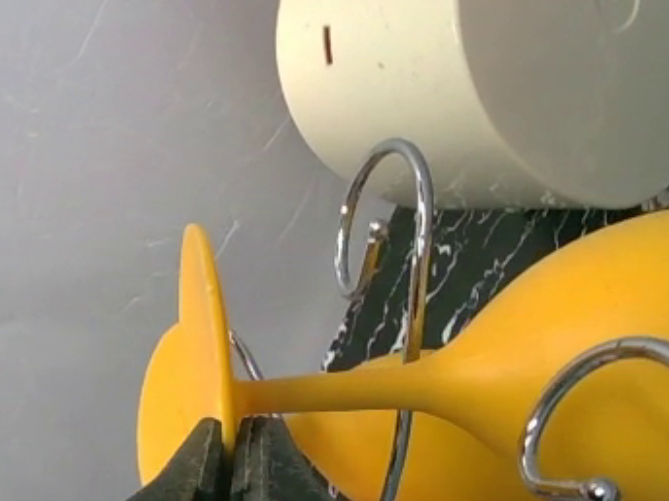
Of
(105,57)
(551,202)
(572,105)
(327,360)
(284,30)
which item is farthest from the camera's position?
(327,360)

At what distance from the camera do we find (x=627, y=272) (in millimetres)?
165

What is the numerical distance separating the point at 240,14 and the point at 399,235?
250 millimetres

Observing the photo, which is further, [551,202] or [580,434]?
[551,202]

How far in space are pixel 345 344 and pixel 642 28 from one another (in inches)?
16.46

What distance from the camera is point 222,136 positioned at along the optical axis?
2.327 feet

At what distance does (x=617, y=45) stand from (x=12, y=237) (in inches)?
19.34

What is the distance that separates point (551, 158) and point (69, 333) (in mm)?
475

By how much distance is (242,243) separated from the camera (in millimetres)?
752

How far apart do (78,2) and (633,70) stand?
1.365ft

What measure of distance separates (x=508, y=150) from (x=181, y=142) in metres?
0.36

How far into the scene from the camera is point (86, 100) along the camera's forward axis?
0.65 metres

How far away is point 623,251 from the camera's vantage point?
0.557 ft

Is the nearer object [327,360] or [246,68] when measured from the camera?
[246,68]

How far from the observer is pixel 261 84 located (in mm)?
709

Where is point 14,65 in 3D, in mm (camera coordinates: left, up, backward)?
(256, 148, -611)

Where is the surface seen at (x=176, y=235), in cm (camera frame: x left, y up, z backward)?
(15.0, 1.3, -72.0)

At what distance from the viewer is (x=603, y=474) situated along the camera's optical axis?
6.41 inches

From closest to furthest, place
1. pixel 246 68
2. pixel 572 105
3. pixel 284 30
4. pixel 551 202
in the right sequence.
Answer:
pixel 572 105 → pixel 551 202 → pixel 284 30 → pixel 246 68

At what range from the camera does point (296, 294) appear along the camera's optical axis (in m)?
0.80

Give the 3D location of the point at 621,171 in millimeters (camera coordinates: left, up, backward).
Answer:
(-165, 44, -463)

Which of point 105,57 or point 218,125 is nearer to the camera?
point 105,57

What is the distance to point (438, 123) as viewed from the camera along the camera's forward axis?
16.69 inches
